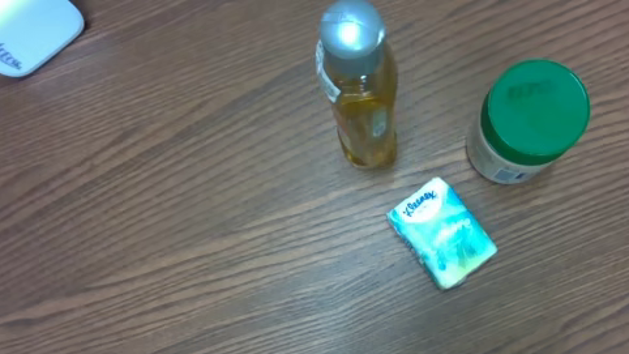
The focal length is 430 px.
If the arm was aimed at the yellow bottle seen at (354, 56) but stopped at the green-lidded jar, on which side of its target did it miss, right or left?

Right.

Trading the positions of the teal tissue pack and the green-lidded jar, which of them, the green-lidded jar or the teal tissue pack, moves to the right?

The teal tissue pack.

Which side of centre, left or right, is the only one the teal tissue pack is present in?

Right.

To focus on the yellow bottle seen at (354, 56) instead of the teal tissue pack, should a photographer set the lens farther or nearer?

Nearer.

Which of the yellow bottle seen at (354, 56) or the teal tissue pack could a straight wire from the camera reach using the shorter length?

The yellow bottle.

